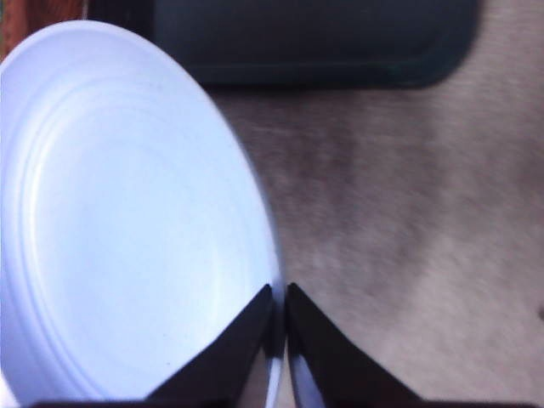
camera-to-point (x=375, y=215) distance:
7.3 in.
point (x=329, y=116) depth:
7.8 in.
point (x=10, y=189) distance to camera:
7.4 in.
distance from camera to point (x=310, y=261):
8.0 in.
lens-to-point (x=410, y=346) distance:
7.0 in.
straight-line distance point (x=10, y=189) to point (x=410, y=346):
8.1 in.
